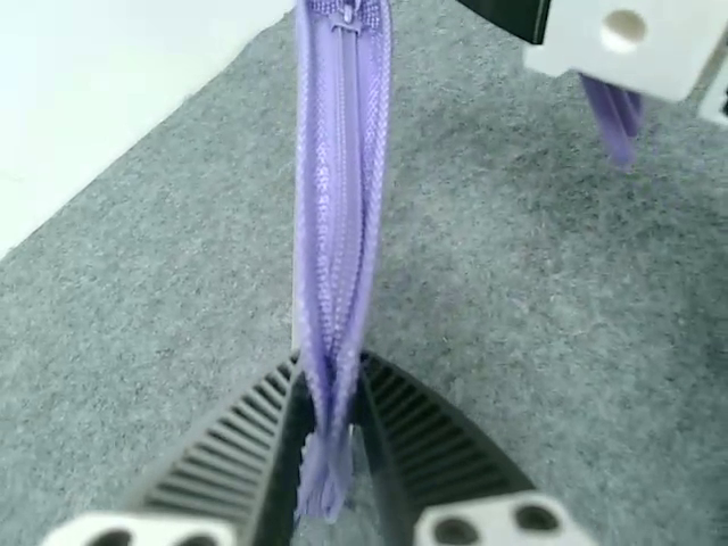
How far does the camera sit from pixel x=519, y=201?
336 millimetres.
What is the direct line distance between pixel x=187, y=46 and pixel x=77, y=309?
266 millimetres.
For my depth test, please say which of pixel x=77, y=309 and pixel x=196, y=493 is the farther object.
Pixel x=77, y=309.
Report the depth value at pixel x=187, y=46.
487 millimetres.
